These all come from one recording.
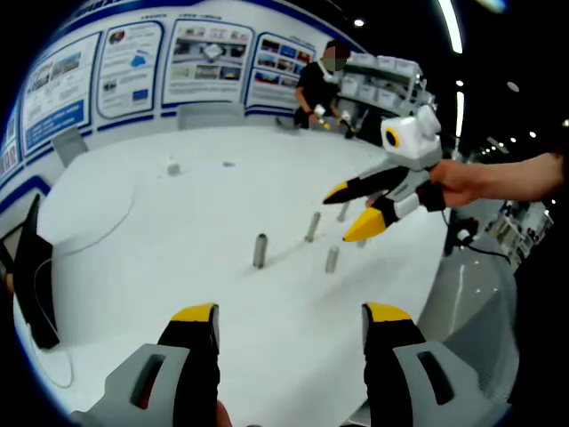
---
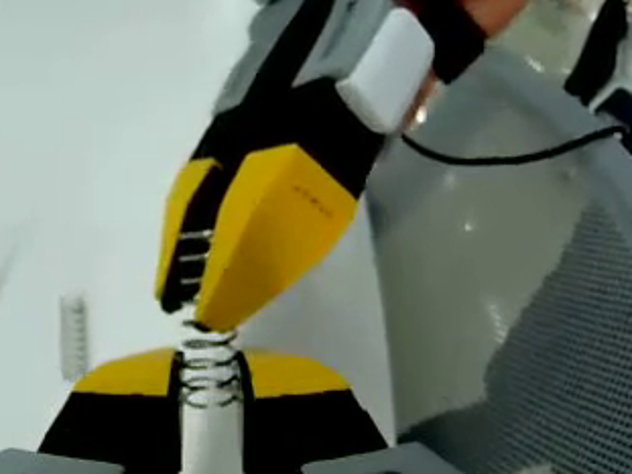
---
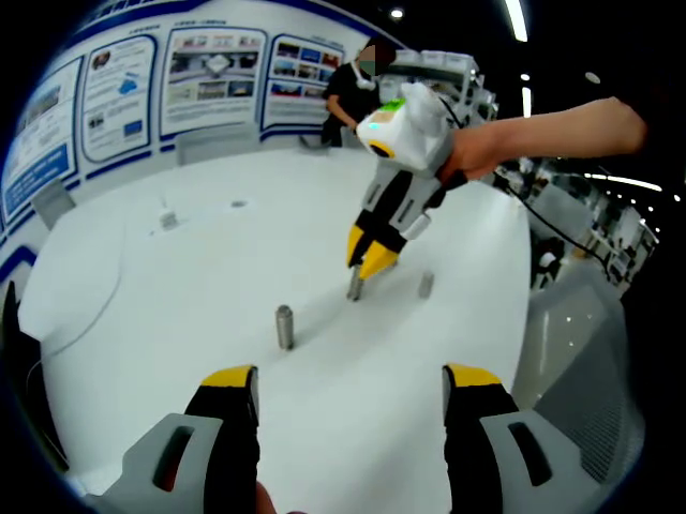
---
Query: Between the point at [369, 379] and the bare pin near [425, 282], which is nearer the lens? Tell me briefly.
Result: Should be the point at [369, 379].
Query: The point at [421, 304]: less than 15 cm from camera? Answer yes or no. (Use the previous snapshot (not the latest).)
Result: No.
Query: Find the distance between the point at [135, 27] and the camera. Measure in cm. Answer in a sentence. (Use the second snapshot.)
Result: It's 50.2 cm away.
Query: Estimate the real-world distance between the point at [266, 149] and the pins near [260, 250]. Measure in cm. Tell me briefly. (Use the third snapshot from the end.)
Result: Estimated: 57.1 cm.
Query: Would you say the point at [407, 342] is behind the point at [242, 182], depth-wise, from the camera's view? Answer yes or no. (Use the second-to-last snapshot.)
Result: Yes.
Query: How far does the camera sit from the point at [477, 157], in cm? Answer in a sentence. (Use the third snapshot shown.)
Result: I'd say 19.3 cm.
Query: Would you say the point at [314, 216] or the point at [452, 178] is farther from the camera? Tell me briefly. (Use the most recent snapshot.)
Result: The point at [314, 216], I'd say.
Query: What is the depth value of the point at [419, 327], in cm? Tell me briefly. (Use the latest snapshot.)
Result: 26.7 cm from the camera.
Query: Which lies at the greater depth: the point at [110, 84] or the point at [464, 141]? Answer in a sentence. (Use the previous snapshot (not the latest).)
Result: The point at [110, 84] sits farther back.
